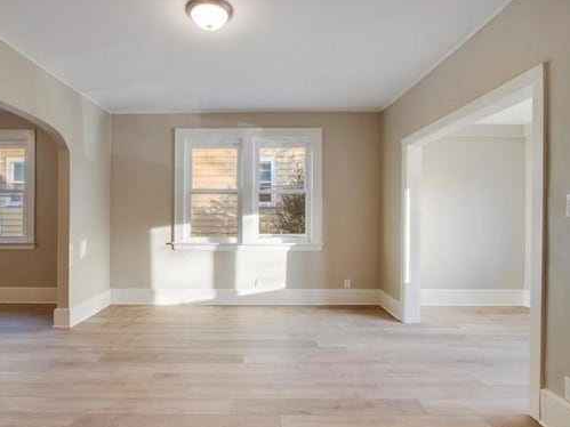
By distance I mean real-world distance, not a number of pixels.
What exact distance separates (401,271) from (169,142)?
3.24 meters

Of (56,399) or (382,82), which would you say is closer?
(56,399)

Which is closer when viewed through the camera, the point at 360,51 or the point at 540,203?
the point at 540,203

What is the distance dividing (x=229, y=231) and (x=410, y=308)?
2348 mm

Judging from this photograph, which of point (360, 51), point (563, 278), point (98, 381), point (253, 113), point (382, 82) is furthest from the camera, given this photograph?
point (253, 113)

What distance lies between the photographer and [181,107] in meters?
4.38

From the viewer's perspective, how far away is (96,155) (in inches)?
163

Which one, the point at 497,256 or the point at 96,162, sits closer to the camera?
the point at 96,162

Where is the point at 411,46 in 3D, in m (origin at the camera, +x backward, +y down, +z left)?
(-2.94, -1.32, -0.99)

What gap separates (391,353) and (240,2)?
2.87 metres

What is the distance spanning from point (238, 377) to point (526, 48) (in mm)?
2743

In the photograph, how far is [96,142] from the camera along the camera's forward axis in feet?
13.5

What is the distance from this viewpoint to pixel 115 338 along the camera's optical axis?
3.18 meters

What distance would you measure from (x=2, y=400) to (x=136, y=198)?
2.82 m

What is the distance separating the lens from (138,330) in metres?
3.43

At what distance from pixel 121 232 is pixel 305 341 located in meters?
2.78

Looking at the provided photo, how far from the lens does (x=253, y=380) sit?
2434 mm

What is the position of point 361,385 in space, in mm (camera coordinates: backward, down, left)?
(-2435, 1165, -511)

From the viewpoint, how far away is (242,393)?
225 cm

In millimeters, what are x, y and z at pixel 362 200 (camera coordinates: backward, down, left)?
(-4718, -166, -991)

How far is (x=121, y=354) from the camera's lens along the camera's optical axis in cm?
282

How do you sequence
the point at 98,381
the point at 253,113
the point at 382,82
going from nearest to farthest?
the point at 98,381, the point at 382,82, the point at 253,113

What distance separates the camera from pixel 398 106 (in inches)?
166
